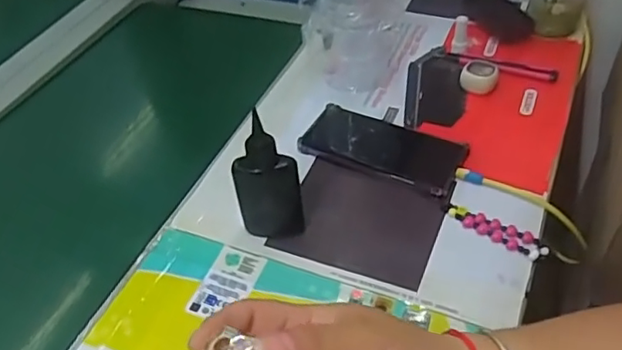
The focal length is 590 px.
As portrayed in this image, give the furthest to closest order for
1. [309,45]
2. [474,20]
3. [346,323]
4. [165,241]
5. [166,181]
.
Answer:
[166,181] > [474,20] > [309,45] > [165,241] > [346,323]

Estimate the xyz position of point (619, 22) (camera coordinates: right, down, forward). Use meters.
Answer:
(0.434, -0.215, 0.835)

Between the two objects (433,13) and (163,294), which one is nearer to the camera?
(163,294)

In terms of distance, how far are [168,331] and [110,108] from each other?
0.662 meters

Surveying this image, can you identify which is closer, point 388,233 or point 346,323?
point 346,323

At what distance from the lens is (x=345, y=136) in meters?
0.760

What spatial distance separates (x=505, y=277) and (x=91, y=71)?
2.558 ft

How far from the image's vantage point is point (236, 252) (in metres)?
0.546

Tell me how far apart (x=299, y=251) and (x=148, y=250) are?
14.0 cm

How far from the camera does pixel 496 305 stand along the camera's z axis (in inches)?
19.31

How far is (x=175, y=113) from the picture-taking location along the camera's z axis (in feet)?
3.494

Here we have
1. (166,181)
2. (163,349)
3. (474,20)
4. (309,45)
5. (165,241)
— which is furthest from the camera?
(166,181)

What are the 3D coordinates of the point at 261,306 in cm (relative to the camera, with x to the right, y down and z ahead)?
(-2.6, 7.1, 31.8)

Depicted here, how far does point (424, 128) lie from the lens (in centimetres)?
64.1

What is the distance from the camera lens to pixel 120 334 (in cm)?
49.7

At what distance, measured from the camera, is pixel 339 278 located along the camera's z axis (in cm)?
51.8

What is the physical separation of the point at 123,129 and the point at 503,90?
2.313 feet

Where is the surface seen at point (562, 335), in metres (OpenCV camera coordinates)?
(0.151, 0.097, 0.356)

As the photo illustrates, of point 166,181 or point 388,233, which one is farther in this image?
point 166,181

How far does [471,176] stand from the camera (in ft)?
1.921

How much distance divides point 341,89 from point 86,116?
0.574 m

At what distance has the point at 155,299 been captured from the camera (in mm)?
521

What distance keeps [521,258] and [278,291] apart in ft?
0.702
